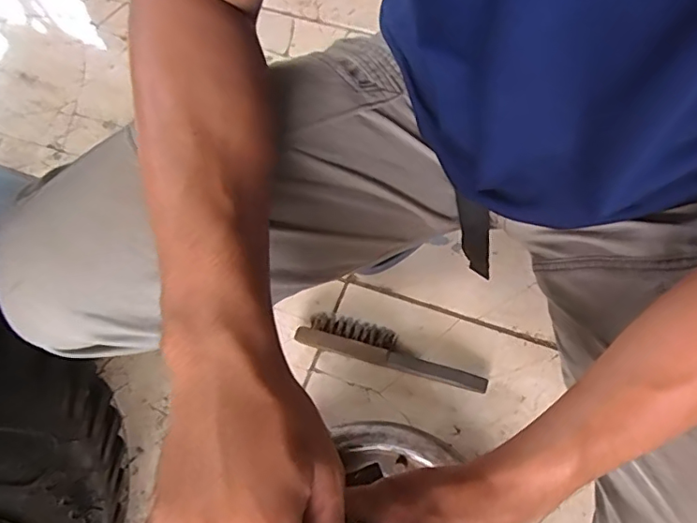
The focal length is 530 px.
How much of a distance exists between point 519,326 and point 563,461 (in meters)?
0.394

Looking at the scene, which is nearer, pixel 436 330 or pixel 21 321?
pixel 21 321

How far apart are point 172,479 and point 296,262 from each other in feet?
0.585

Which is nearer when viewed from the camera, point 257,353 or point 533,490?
point 257,353

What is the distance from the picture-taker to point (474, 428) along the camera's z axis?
619 millimetres

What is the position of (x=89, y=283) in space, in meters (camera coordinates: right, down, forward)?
(-0.144, 0.013, 0.320)

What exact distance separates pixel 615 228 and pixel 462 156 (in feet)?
0.403

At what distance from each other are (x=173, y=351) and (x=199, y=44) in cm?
16.5

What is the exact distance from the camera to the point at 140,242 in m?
0.330

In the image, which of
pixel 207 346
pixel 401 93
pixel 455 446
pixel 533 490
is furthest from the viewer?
pixel 455 446

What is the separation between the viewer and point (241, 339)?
25.2cm

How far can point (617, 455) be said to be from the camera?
0.281 meters

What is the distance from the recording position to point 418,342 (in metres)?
0.667

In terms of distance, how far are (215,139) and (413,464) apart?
43.6 centimetres

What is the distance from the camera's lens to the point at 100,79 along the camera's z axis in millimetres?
902

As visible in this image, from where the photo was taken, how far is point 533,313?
2.163 feet

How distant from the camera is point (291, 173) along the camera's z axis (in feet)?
1.174

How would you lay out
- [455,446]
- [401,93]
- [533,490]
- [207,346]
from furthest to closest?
[455,446], [401,93], [533,490], [207,346]

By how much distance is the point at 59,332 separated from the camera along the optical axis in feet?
1.097

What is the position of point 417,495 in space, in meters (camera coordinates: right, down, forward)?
(0.040, 0.131, 0.291)

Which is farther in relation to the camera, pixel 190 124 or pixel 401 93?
pixel 401 93

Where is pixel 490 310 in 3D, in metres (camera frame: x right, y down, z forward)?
(0.187, 0.064, 0.673)

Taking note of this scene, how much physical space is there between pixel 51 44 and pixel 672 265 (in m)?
0.978
